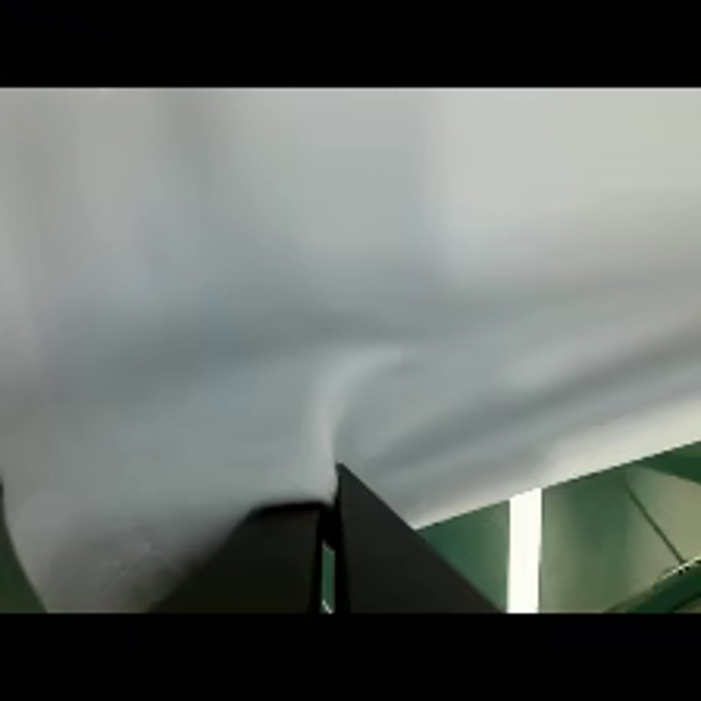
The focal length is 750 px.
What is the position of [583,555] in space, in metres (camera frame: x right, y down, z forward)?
(0.120, 0.090, 0.350)

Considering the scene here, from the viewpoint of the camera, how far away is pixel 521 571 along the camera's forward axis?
33.4 cm

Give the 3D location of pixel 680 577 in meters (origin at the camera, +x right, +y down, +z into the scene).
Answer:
(0.184, 0.112, 0.391)

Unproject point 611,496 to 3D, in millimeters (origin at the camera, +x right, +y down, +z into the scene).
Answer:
(130, 61, 343)

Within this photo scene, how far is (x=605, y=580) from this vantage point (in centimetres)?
36.5

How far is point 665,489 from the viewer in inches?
14.14

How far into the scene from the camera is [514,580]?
1.097 feet

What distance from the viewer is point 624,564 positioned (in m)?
0.368

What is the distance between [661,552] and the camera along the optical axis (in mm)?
378

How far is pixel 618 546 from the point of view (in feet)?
1.180

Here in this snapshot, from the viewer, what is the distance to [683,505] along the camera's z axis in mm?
371

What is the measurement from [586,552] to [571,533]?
19mm

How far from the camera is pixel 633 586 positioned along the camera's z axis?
1.245 ft
